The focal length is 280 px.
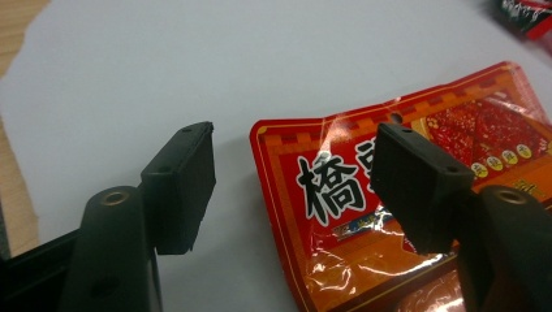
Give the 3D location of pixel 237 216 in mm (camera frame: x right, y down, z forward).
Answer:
(-17, 27, 126)

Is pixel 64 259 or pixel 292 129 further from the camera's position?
pixel 292 129

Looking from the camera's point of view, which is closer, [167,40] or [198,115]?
[198,115]

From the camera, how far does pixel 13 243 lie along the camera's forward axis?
11.4 centimetres

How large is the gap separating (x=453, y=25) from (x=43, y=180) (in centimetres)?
28.4

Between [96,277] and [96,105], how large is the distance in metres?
0.119

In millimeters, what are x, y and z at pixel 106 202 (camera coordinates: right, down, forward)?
(-42, 11, 70)

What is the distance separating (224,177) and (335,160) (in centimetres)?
5.4

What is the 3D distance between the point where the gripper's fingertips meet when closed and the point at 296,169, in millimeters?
23

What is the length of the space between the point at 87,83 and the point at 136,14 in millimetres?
59

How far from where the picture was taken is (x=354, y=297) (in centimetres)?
10.7

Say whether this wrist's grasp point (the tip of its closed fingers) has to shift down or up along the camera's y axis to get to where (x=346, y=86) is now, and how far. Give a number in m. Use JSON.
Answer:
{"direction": "up", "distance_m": 0.038}

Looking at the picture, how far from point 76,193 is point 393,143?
0.130 m

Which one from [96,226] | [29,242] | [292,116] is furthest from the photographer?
[292,116]

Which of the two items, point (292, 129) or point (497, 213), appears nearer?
point (497, 213)

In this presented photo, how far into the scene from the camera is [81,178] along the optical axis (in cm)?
12.4

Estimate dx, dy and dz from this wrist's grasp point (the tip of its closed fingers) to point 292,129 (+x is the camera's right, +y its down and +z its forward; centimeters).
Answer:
(0.3, -0.8, 2.4)

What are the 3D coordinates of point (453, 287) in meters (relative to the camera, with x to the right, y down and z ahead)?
(0.069, 0.051, 0.109)

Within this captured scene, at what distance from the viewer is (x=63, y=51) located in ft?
0.507

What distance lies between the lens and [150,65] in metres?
0.159

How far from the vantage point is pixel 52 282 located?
0.060 m

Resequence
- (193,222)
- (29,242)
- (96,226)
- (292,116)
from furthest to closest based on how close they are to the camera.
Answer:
(292,116) > (29,242) > (193,222) > (96,226)

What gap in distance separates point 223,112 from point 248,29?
6.9 cm

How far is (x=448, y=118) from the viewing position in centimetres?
16.3

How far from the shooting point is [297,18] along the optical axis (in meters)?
0.196

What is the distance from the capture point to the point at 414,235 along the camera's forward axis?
0.086m

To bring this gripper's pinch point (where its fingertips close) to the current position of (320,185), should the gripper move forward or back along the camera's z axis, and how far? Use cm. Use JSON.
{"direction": "forward", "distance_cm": 2.3}
